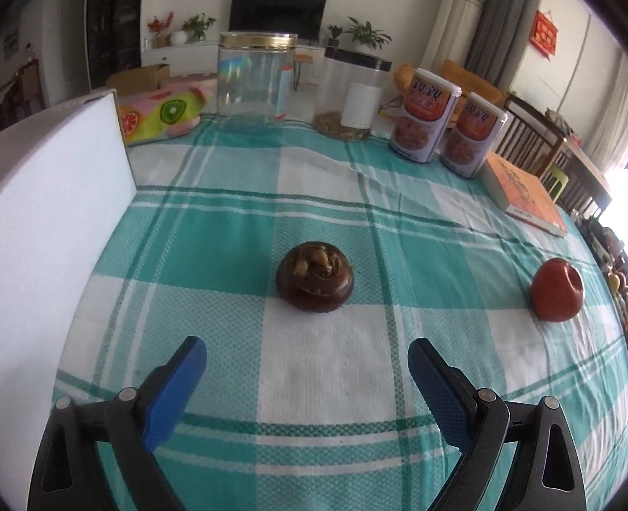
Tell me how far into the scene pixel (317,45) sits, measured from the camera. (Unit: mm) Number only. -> 1883
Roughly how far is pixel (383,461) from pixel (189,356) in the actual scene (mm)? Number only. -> 113
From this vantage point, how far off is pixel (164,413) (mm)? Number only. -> 62
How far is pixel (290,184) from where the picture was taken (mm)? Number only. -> 229
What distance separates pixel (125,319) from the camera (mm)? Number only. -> 127
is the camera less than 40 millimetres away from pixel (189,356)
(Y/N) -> N
